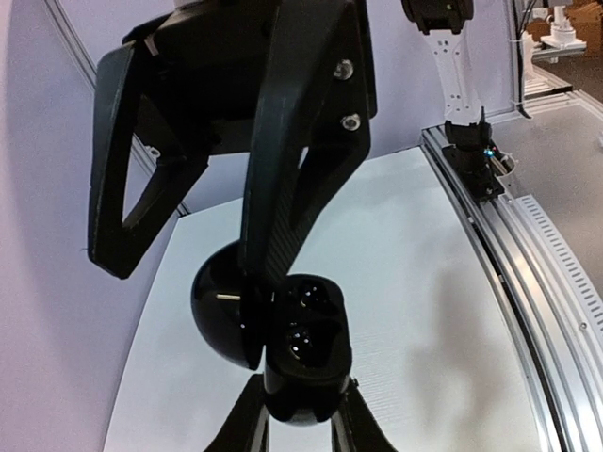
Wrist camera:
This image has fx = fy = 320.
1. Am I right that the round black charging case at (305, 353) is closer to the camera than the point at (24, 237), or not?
Yes
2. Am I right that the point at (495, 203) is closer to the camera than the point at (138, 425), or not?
No
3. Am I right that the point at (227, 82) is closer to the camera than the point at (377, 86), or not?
Yes
